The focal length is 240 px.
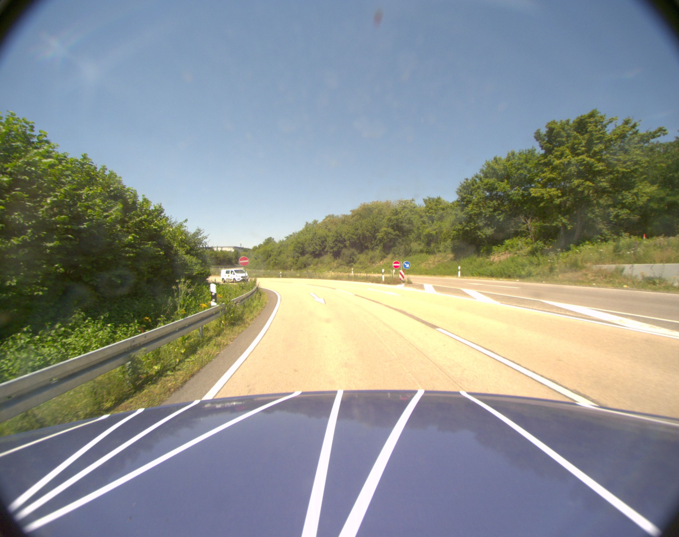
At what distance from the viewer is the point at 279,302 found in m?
12.6

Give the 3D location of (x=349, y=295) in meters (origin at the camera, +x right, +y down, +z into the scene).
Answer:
(0.51, 1.40, 13.57)

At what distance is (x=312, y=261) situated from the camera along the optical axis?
227 feet

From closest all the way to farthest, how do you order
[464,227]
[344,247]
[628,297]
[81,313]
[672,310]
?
[81,313] → [672,310] → [628,297] → [464,227] → [344,247]

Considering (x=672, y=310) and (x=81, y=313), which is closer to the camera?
(x=81, y=313)

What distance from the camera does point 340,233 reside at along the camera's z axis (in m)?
59.4

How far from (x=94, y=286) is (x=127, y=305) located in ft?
3.89

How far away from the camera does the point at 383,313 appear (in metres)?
8.23

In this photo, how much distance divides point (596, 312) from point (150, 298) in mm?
14467

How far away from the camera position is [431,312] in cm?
812

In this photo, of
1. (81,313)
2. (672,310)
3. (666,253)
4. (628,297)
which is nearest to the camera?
(81,313)

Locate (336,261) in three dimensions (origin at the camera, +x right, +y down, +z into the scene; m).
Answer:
(-1.23, -2.65, 61.71)

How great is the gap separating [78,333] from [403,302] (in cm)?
992

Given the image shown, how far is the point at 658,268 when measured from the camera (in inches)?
432

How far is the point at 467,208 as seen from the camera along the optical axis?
92.1 ft

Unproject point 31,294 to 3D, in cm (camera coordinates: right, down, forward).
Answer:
(-638, 48, 491)

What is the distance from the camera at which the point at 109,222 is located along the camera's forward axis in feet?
22.1

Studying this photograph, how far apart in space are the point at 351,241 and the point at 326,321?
177ft

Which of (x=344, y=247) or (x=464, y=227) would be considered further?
(x=344, y=247)

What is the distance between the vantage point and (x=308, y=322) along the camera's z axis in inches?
298

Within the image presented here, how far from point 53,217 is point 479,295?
14509mm

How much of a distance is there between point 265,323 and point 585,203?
25.9 m

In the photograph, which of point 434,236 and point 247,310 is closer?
point 247,310
